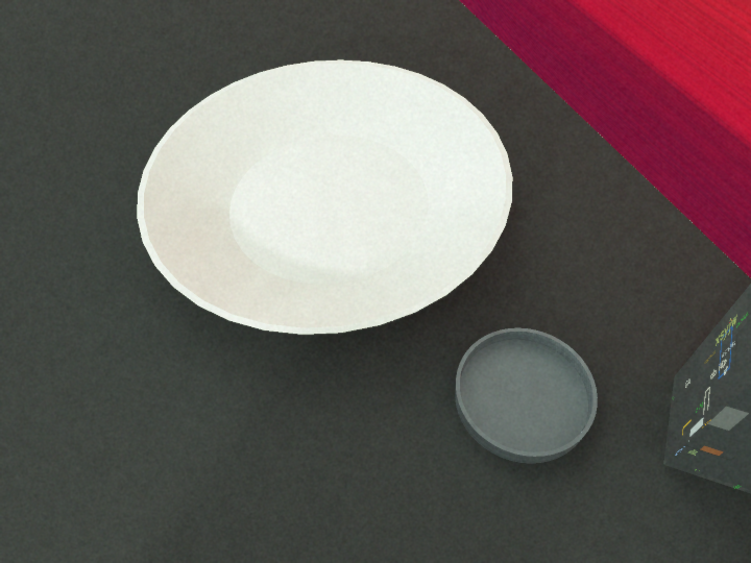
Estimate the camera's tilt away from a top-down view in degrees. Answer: 35°
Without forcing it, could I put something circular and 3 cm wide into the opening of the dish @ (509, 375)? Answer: Yes
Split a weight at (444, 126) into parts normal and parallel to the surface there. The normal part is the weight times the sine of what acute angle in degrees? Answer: 56°
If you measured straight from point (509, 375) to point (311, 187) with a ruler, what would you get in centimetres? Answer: 14 cm
